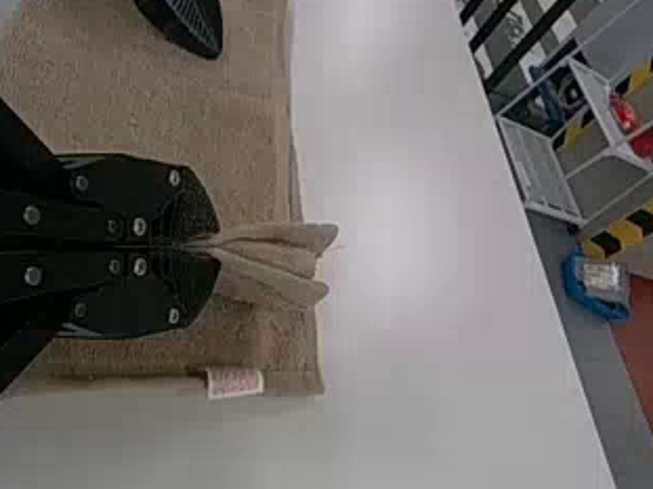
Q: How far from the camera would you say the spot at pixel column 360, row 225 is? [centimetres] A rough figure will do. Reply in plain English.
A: It's about 34 cm away.
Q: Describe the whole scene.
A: A brown towel with a small white label lies on a white tabletop, and a black gripper holds a bunched part of its edge. Part of another black, ribbed object shows at the top. Beyond the table are a pale shelving unit, yellow and black striped markings, and a blue item with clear wrapping on the floor.
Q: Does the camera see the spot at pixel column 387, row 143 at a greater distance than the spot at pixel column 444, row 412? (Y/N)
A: Y
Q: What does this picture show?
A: A black gripper is pinching the edge of a brown towel on a white table.
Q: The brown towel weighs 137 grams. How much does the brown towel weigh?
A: The brown towel weighs 137 grams.
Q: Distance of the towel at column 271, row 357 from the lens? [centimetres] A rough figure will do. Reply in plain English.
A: Maybe 26 cm.
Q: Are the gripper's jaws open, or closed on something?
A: Closed on the cloth
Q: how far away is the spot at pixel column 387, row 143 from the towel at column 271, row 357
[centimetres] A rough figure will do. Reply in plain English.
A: The distance is about 24 cm.
